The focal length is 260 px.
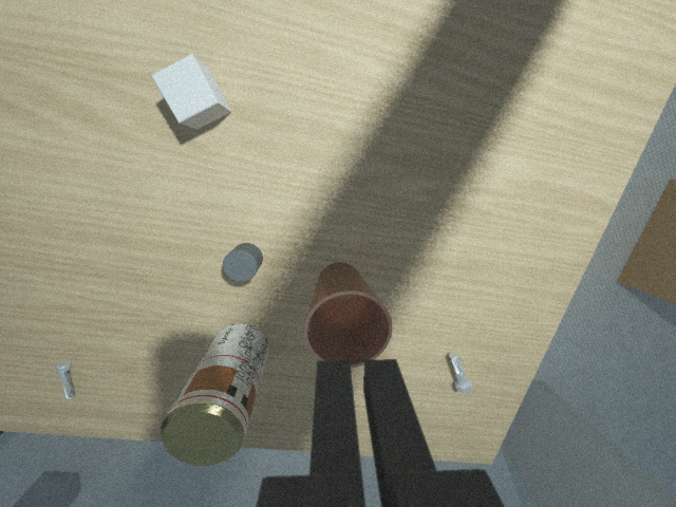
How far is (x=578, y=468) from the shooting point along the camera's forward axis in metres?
1.19

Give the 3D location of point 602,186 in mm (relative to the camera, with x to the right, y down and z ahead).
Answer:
(300, -76, 301)

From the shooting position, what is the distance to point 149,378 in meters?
0.33

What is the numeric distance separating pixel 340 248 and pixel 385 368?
204 mm

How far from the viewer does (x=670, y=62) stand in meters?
0.27

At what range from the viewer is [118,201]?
0.27 meters

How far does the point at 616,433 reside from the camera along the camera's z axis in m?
1.65

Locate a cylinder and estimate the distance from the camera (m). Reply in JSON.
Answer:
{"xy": [243, 262], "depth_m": 0.265}

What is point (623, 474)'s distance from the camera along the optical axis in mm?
1033

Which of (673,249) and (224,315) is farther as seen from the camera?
(673,249)

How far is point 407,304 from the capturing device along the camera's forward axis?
328 mm

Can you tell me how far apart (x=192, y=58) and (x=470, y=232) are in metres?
0.31

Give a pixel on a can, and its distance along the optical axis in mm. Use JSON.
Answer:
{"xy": [218, 398], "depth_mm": 214}

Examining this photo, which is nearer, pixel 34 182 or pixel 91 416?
pixel 34 182

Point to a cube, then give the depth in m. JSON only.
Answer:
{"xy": [191, 92], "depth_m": 0.214}

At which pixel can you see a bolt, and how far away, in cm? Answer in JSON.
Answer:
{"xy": [458, 372], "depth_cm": 34.7}

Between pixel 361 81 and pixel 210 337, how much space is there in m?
0.33

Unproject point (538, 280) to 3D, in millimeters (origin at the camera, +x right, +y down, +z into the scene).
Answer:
(250, 34, 331)

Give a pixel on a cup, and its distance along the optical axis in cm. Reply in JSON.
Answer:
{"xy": [345, 318], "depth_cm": 28.6}

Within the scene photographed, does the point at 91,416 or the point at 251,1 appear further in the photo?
the point at 91,416

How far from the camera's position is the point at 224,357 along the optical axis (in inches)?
10.13

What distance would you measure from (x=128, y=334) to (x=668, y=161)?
195.5cm
